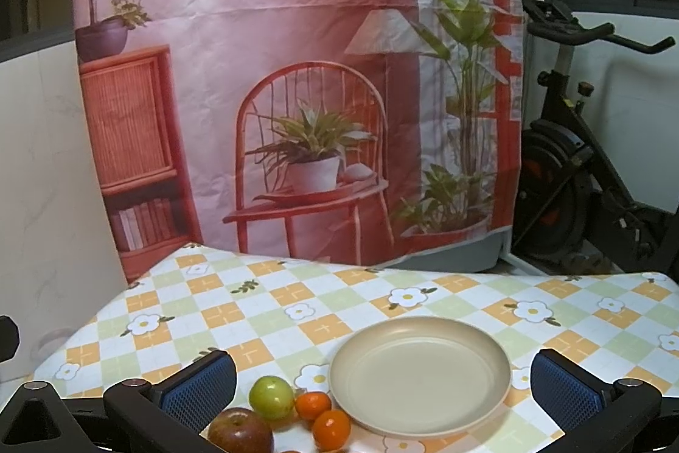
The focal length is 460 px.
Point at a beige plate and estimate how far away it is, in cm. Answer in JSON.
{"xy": [420, 374], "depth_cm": 49.5}
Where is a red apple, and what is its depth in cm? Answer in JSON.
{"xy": [241, 435], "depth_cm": 35.6}
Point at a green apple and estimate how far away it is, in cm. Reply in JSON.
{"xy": [272, 396], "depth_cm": 42.5}
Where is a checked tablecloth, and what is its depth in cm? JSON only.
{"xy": [307, 309], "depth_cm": 63.5}
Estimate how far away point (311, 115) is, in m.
1.081
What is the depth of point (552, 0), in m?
1.325
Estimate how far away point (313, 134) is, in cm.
110.2
